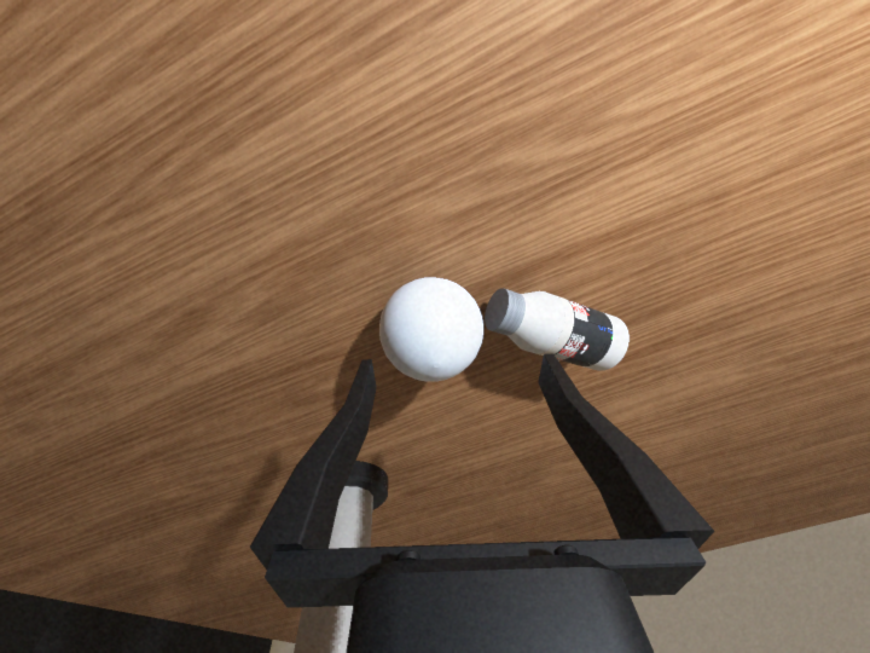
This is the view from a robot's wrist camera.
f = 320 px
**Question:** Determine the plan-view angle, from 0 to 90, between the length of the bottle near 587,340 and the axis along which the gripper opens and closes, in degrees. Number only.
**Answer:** 24

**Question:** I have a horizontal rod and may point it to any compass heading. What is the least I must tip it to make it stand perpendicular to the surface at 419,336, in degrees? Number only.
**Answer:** 55

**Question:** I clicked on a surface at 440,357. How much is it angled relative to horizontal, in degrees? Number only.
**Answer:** 9

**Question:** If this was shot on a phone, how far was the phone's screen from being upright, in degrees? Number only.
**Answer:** 53

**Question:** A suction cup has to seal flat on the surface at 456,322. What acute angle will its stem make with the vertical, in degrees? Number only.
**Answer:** 48

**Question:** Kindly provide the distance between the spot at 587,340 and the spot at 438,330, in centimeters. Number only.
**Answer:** 11

